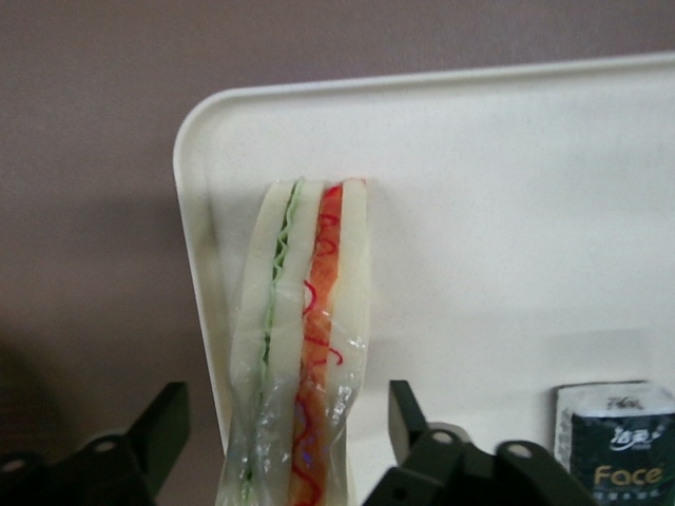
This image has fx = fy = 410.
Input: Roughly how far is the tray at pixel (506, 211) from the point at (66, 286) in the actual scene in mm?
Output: 235 mm
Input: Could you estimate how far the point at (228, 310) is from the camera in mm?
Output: 219 mm
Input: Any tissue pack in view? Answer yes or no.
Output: Yes
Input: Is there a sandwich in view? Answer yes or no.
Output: Yes
